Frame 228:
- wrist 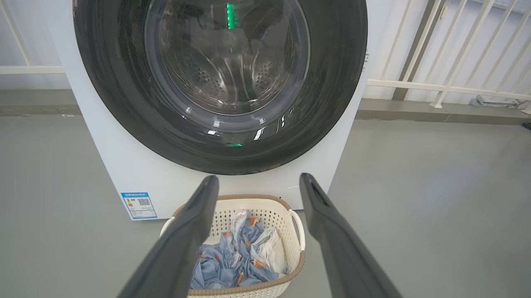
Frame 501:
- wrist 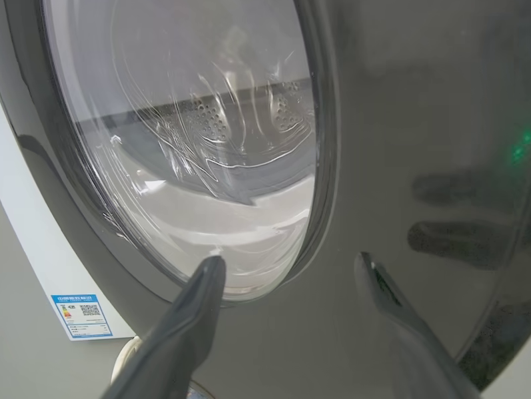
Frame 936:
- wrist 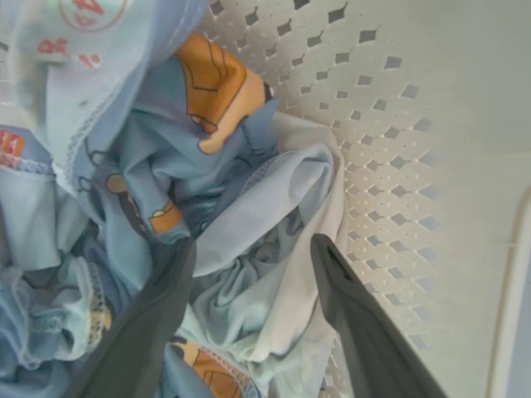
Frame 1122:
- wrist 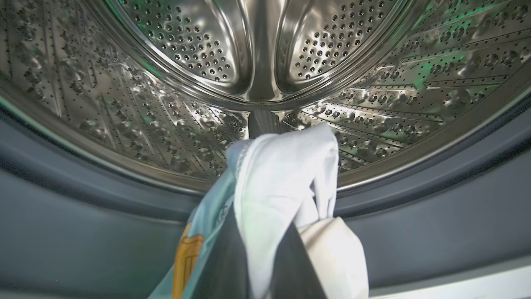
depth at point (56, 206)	4.2 in
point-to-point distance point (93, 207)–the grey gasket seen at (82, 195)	0.4 in
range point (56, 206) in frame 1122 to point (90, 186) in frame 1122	0.9 in
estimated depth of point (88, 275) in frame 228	17.3 in
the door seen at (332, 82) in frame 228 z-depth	14.8 in
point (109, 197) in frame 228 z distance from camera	24.8 in
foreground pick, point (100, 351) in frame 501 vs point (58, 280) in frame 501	point (58, 280) in frame 501
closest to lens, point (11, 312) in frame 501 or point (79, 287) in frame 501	point (79, 287) in frame 501
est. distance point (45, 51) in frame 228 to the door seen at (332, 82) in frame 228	58.4 in
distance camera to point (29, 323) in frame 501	24.0 in
